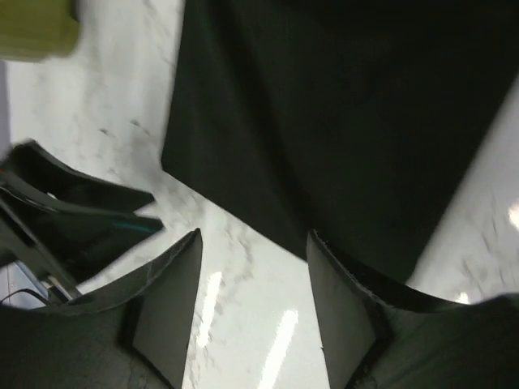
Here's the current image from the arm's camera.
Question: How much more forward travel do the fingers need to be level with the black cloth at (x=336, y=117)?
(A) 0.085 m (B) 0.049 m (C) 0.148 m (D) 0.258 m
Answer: (A)

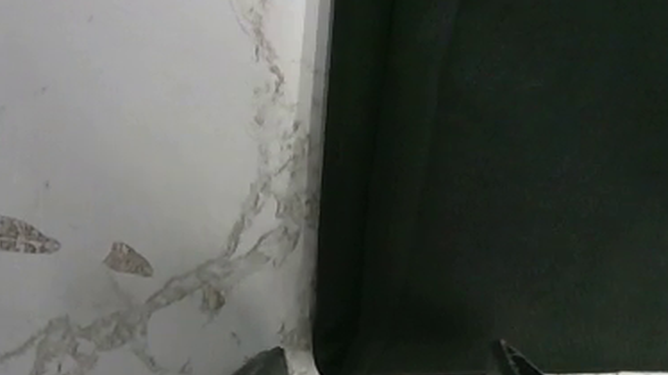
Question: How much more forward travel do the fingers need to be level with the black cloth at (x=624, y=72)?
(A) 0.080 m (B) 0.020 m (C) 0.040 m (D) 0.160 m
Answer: (A)

